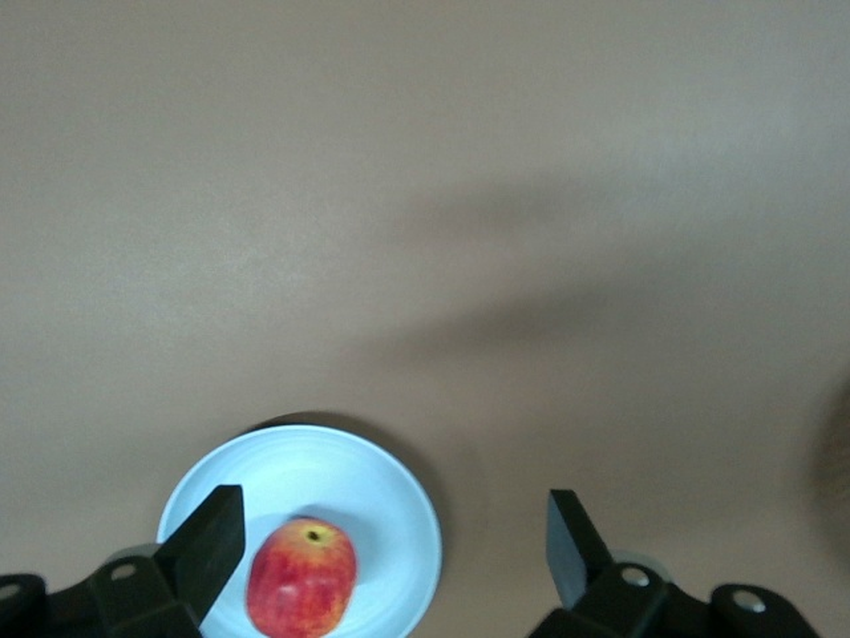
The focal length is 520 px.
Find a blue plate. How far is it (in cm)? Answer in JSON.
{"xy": [294, 471], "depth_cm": 37.2}
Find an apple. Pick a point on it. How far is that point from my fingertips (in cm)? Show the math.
Where the fingertips would meet: pixel (396, 519), depth ≈ 16.4 cm
Apple: pixel (302, 577), depth ≈ 32.1 cm
Forward = object depth − fingertip depth = 32.1 − 16.4 = 15.7 cm
Right of the fingertips ≈ -6.9 cm
Down from the fingertips ≈ 9.6 cm
Total distance = √(forward² + right² + down²) = √(15.7² + (-6.9)² + 9.6²) = 19.7 cm
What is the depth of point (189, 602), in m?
0.117
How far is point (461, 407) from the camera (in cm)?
38.2
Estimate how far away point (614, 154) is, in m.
0.360
